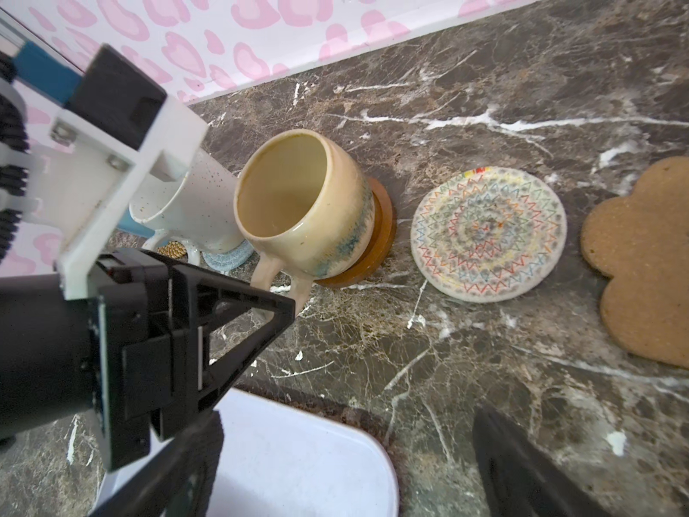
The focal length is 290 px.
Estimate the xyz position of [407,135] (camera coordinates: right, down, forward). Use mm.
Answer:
(63, -115, 291)

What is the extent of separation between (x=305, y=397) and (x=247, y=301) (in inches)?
5.19

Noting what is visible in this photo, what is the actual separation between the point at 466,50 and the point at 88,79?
318 mm

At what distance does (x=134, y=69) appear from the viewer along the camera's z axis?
11.7 cm

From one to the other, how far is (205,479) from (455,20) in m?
0.42

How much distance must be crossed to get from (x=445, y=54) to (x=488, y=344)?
277 millimetres

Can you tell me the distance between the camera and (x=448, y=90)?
0.940ft

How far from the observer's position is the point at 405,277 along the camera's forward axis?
0.800 ft

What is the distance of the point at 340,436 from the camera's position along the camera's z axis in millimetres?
220

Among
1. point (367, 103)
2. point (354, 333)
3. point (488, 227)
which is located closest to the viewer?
point (488, 227)

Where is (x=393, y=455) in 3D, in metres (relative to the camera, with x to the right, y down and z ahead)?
(0.035, 0.129, 0.204)

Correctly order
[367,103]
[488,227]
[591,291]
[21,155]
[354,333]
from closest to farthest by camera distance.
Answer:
[21,155] → [591,291] → [488,227] → [354,333] → [367,103]

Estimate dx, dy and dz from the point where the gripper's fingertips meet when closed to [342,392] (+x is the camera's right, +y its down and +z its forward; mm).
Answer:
(-1, 51, 140)

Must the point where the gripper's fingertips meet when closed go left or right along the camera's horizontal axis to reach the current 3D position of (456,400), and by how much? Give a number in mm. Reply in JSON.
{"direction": "right", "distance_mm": 77}

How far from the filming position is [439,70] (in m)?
0.30

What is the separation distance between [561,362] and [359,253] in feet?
0.47

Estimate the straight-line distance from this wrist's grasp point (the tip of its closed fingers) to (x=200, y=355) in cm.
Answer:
7.2

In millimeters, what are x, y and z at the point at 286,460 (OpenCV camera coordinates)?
(-46, 151, 233)

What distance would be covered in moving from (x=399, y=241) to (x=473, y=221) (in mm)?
62

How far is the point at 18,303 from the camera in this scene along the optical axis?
0.343 ft

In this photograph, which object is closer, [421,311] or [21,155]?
[21,155]

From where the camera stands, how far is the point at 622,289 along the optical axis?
0.568 feet

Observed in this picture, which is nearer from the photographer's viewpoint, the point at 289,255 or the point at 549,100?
the point at 289,255

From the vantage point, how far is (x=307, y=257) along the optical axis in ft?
0.65

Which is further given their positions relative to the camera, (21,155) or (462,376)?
(462,376)

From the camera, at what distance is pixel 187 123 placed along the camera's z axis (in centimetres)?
13.3

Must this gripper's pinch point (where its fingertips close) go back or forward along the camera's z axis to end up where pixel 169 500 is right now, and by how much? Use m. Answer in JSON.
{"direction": "back", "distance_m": 0.027}
